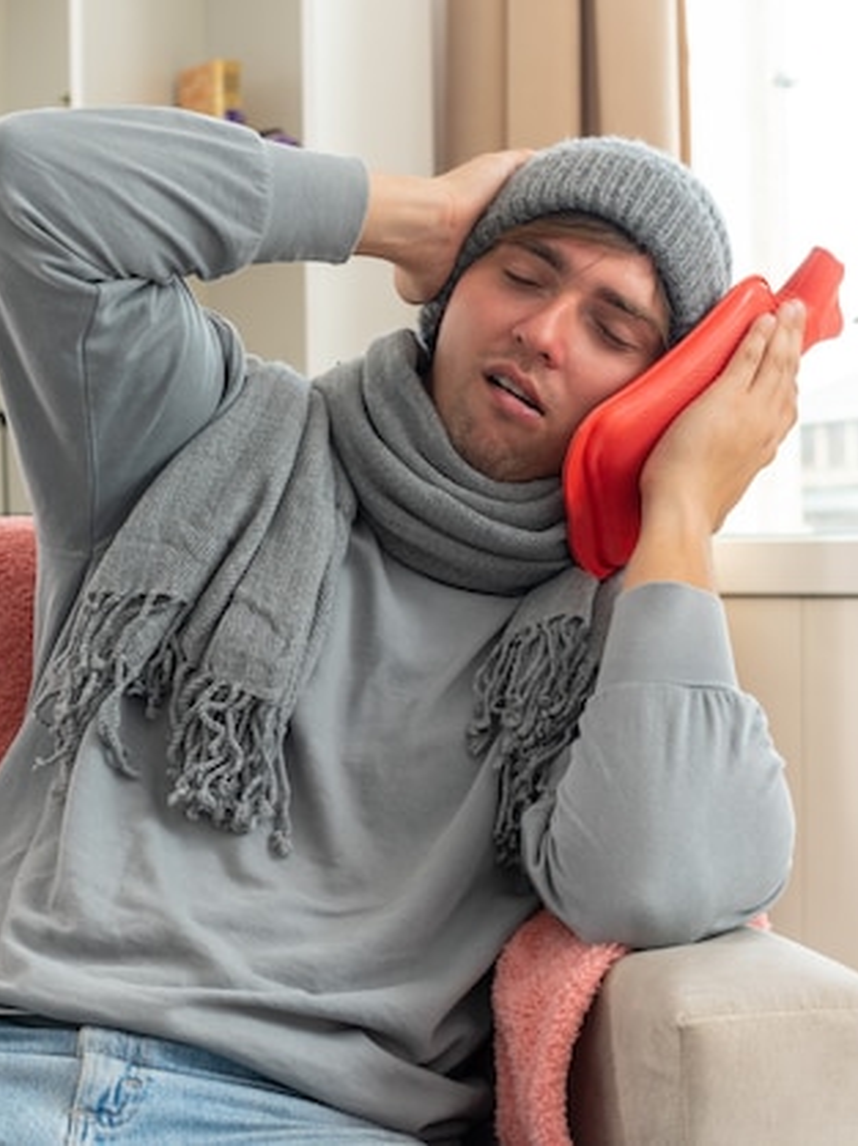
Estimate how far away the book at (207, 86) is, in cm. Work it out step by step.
Edges: (174, 89), (241, 89)
Actual span ≈ 9.1 cm
Span in pixels = 241 - 174 = 67 px
Focal length ≈ 1980 px
Depth = focal length * actual span / span in pixels = 1980 * 9.1 / 67 = 268.9 cm
